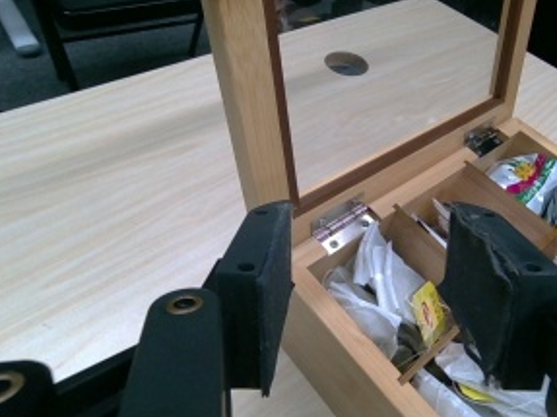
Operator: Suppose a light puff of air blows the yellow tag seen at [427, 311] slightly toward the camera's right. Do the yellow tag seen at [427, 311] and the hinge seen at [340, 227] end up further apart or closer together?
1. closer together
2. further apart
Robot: 2
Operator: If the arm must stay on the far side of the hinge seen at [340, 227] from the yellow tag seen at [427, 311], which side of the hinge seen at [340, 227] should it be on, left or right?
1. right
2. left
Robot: 2
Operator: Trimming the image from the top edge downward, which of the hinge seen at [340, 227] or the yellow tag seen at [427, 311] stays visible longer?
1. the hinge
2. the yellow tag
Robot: 2
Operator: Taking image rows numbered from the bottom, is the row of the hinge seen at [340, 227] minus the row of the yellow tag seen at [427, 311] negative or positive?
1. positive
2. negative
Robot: 1
